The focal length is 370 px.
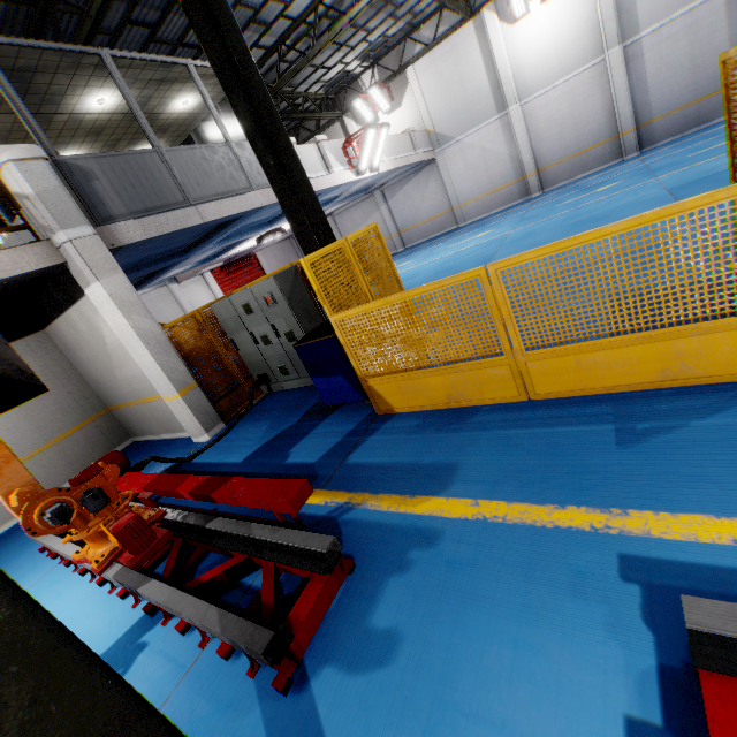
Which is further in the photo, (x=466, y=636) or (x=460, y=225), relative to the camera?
(x=460, y=225)

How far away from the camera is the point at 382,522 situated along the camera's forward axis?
10.6ft

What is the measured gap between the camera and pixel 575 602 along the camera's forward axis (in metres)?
2.05

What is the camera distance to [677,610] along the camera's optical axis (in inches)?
72.1

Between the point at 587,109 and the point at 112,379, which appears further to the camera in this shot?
the point at 587,109

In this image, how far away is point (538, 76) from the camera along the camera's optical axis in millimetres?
16125

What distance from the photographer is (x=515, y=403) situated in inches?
154

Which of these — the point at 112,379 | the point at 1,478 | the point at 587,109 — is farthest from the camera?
the point at 587,109

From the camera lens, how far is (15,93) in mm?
5871

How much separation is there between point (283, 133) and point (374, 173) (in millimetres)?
9972

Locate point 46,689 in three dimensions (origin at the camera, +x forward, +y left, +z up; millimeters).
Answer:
(808, 706, -703)

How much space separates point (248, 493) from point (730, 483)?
11.7 ft

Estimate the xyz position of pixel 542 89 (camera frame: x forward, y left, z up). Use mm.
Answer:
(16266, -7701, 12326)

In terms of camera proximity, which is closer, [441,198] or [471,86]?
[471,86]

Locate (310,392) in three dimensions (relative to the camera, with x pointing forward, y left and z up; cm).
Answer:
(707, 112, -45)

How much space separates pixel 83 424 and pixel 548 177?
20823 millimetres

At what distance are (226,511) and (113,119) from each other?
10320 millimetres

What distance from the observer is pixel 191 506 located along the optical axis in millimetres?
5043

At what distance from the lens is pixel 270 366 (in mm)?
7719

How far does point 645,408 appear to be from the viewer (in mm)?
3084

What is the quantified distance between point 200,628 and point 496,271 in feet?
12.2

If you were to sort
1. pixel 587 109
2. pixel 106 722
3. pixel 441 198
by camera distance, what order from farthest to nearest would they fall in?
pixel 441 198 → pixel 587 109 → pixel 106 722

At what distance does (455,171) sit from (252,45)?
10982 millimetres
